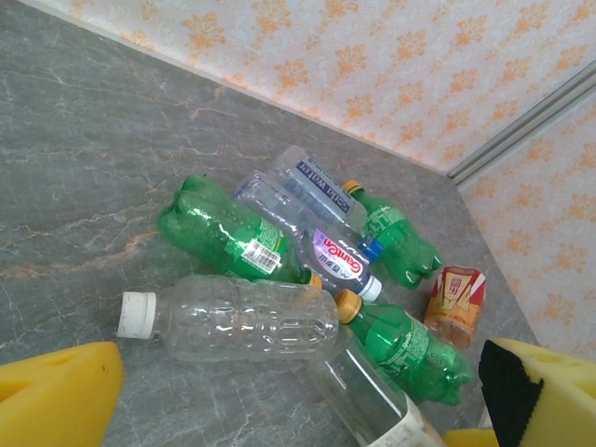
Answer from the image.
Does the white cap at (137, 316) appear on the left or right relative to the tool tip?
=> From what I can see, left.
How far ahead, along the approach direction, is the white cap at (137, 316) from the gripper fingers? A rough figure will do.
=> Estimated 0.12 m.
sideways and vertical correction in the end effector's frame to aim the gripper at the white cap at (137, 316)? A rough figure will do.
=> Move the gripper 0.10 m left and 0.08 m down.
